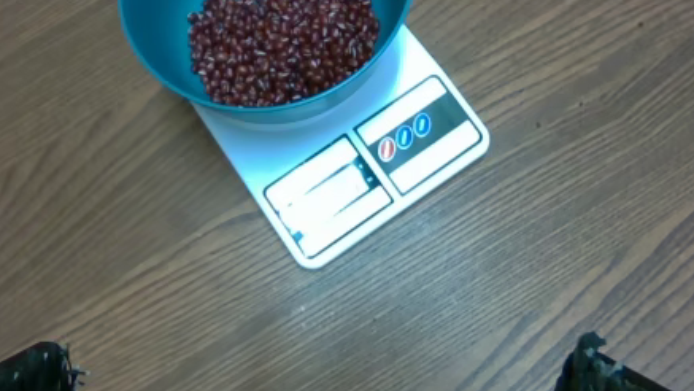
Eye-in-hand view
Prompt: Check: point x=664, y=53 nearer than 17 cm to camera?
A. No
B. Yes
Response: A.

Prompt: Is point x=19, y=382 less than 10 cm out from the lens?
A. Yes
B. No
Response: A.

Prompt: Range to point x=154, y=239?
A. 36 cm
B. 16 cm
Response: A.

